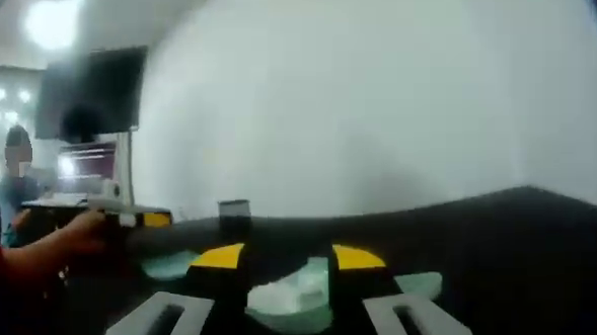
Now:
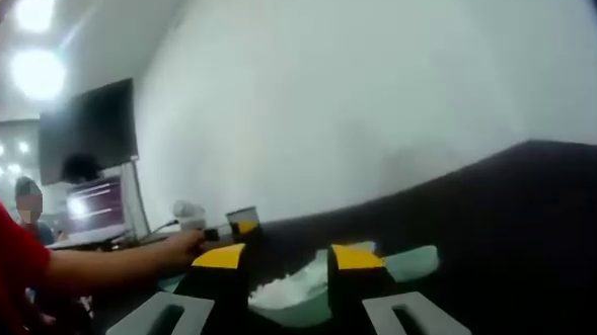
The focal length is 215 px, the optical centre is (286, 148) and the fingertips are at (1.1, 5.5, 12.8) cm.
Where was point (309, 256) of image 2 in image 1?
[301, 262]
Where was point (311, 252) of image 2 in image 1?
[303, 258]
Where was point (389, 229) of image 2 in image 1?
[386, 246]
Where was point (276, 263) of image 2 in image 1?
[264, 263]
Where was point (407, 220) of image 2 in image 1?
[405, 241]
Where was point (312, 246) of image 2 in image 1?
[304, 251]
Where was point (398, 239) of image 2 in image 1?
[399, 257]
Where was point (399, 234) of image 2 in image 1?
[396, 253]
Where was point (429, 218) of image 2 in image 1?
[426, 242]
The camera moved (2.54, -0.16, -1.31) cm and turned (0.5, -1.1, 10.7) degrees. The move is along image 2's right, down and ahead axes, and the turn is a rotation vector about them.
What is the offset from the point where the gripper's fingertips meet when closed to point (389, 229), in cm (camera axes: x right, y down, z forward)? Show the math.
Same point in image 1: (386, 246)
Lens distortion: too large to triangulate
Depth by eye ≈ 29.7 cm
Right of the camera ≈ 16.4 cm
Down from the camera ≈ 12.8 cm
From the fingertips = (right, down, depth) - fingertips = (16.4, 12.8, 29.7) - (1.1, 5.5, 12.8) = (15.3, 7.3, 16.9) cm
Between the fingers? no
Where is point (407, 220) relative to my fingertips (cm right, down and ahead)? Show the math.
Same point in image 1: (405, 241)
Lens distortion: too large to triangulate
Depth by eye ≈ 29.7 cm
Right of the camera ≈ 19.8 cm
Down from the camera ≈ 11.7 cm
From the fingertips = (right, down, depth) - fingertips = (19.8, 11.7, 29.7) - (1.1, 5.5, 12.8) = (18.7, 6.2, 16.9) cm
Between the fingers? no
